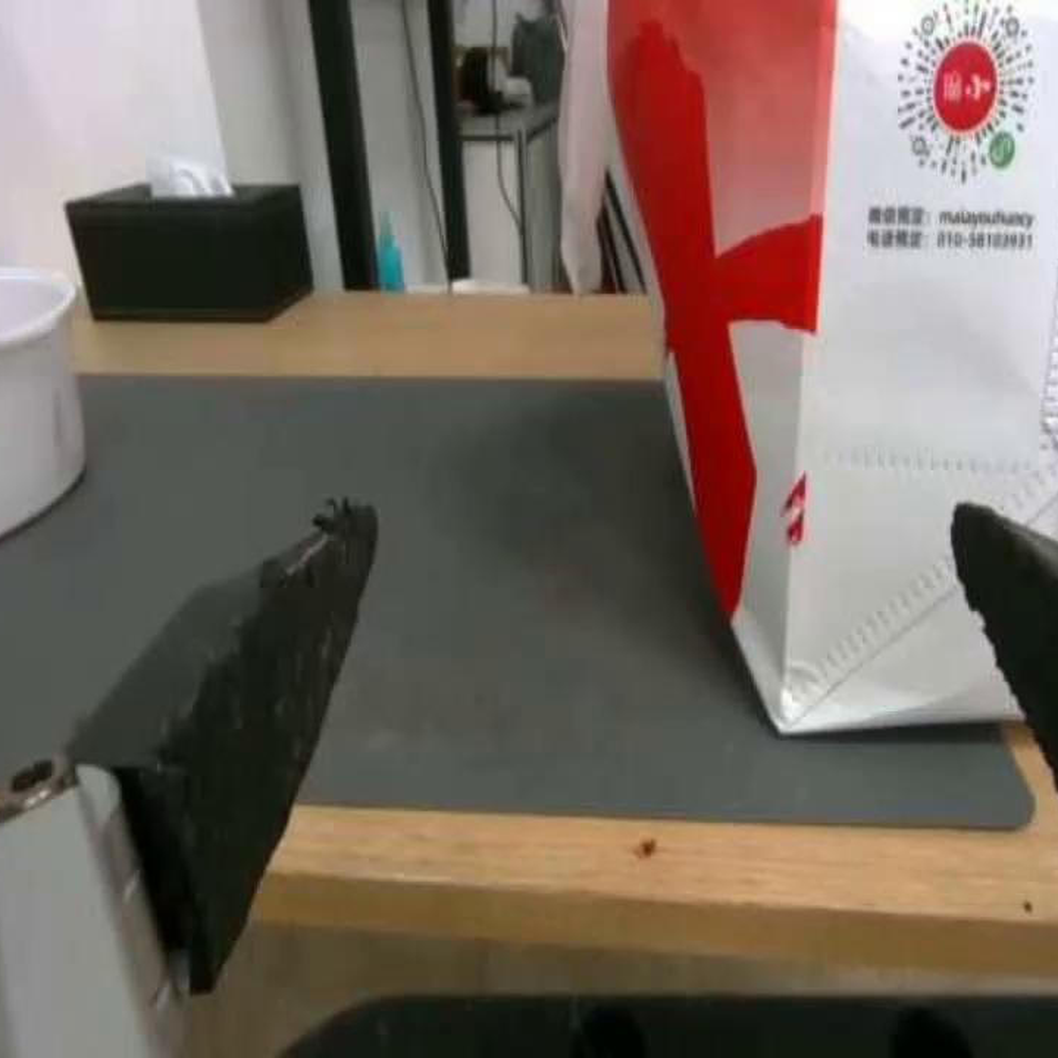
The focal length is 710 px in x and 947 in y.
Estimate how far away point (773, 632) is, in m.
0.305
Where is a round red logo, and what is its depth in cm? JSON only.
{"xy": [966, 83], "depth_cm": 24.0}
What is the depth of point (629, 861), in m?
0.271
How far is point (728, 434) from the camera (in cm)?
30.3
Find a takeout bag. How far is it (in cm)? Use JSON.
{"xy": [985, 252], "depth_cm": 25.1}
